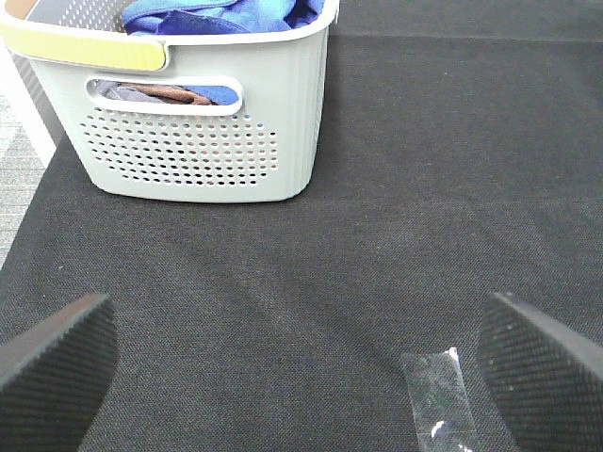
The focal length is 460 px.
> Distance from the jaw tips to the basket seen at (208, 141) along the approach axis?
approximately 29.5 cm
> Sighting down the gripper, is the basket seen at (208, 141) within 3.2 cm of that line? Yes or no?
no
